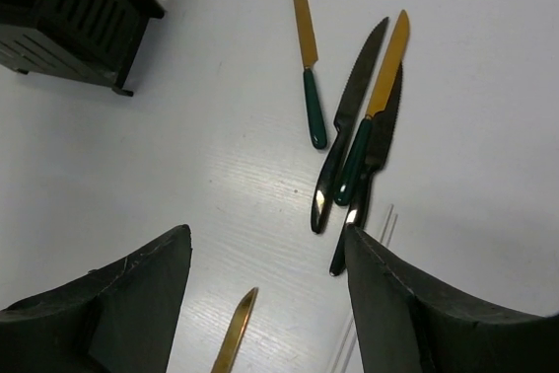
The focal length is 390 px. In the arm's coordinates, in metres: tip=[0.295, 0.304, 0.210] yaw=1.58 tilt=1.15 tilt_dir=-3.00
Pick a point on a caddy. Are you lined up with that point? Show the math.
Caddy: pixel (54, 13)
Spot straight below the gripper: (341, 265)
Gap right in the image: about -0.218 m
Gap up in the image: about 0.205 m
Image right, in the arm's axes = (cos(yaw), sin(yaw)) = (cos(1.58), sin(1.58)) = (-0.009, 1.000)
Image up, in the arm's axes = (-sin(yaw), cos(yaw)) = (-1.000, -0.009)
Move = gap right * image right + gap up * image up = -0.218 * (-0.009, 1.000) + 0.205 * (-1.000, -0.009) = (-0.203, -0.220) m
New position = tip + move = (0.295, 0.304) + (-0.203, -0.220) = (0.092, 0.084) m
Distance to move = sqrt((-0.203)^2 + (-0.220)^2) = 0.299 m
Lined up (within 0.02 m)? 0.299 >= 0.02, so no
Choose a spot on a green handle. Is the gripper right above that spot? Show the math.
Green handle: pixel (314, 111)
Spot straight below the gripper: (341, 265)
Gap right in the image: about -0.018 m
Gap up in the image: about 0.139 m
Image right, in the arm's axes = (cos(yaw), sin(yaw)) = (cos(1.58), sin(1.58)) = (-0.009, 1.000)
Image up, in the arm's axes = (-sin(yaw), cos(yaw)) = (-1.000, -0.009)
Move = gap right * image right + gap up * image up = -0.018 * (-0.009, 1.000) + 0.139 * (-1.000, -0.009) = (-0.139, -0.019) m
New position = tip + move = (0.295, 0.304) + (-0.139, -0.019) = (0.156, 0.285) m
Distance to move = sqrt((-0.139)^2 + (-0.019)^2) = 0.140 m
Lined up (within 0.02 m)? 0.140 >= 0.02, so no
